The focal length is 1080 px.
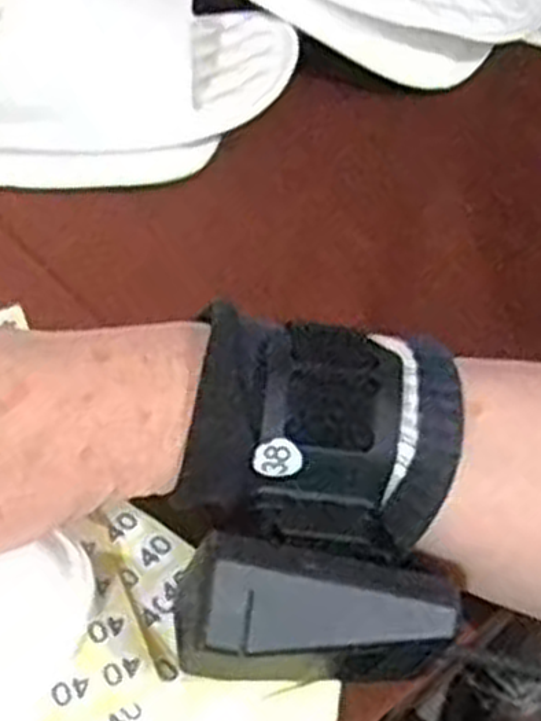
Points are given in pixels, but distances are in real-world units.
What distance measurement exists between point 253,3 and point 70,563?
28.5cm

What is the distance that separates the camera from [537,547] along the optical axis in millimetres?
290

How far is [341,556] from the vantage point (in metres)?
0.279

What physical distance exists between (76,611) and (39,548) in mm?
20

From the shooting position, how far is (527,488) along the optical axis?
28.6 centimetres

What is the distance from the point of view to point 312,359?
0.277 metres

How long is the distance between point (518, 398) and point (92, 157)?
212mm

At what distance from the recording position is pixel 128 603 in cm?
29.7

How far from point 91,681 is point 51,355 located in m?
0.086

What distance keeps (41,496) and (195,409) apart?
0.146 feet

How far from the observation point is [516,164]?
1.460ft

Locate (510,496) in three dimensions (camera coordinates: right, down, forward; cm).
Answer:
(6.3, 3.6, 28.7)

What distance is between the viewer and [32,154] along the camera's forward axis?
16.82 inches

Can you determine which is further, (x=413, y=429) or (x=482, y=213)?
(x=482, y=213)

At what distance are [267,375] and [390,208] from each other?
0.170 metres

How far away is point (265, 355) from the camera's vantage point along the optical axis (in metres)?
0.277

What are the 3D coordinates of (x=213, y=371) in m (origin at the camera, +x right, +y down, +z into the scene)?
(-0.015, 0.003, 0.276)

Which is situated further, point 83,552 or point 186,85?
point 186,85

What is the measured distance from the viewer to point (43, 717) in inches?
10.77

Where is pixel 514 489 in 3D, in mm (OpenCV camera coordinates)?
(64, 34, 287)
